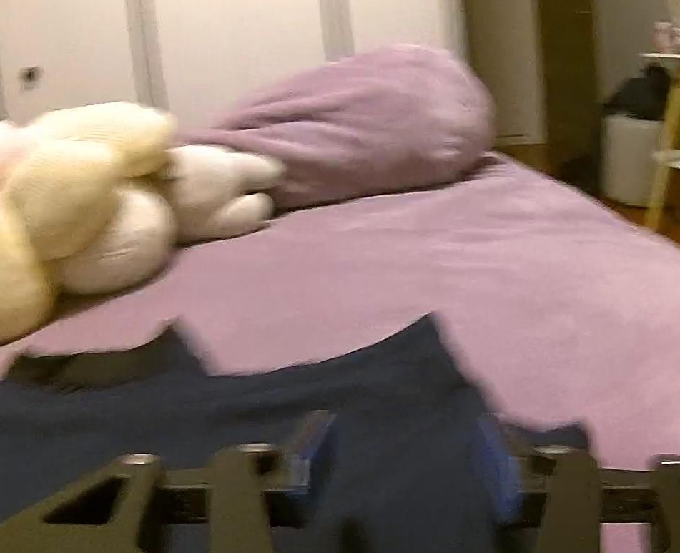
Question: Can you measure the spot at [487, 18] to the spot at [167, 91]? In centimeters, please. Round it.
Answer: 239 cm

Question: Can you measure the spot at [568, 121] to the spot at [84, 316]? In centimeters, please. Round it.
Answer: 335 cm

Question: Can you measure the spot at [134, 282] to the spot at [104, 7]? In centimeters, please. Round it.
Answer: 182 cm

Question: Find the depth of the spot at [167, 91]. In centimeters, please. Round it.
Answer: 202 cm

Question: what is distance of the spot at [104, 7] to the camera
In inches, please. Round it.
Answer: 73 in

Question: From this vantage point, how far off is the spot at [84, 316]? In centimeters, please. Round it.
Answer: 58 cm

